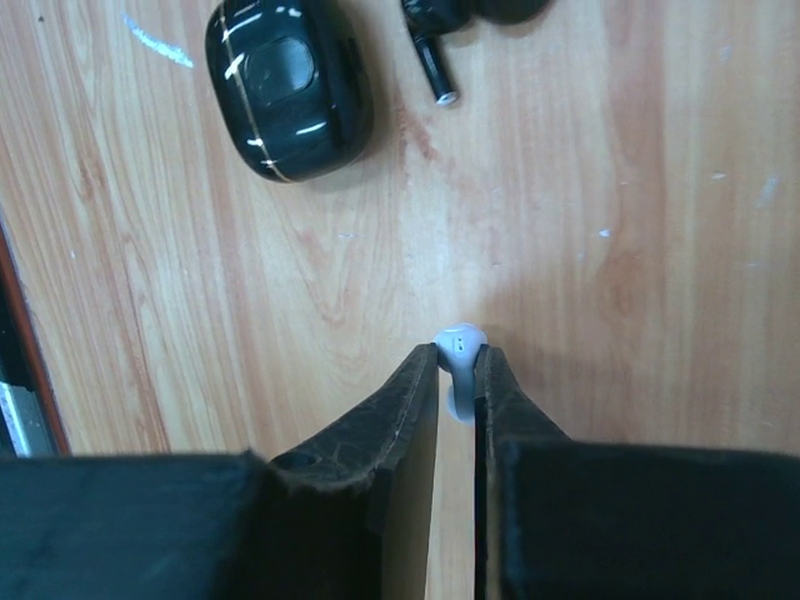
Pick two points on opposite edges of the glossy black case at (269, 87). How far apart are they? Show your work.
Actual span ≈ 4.3 cm
Edges: (219, 102), (362, 62)
Apparent span = √((362 − 219)² + (102 − 62)²) = 148 px
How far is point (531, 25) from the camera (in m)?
0.138
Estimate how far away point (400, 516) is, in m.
0.079
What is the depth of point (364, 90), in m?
0.147
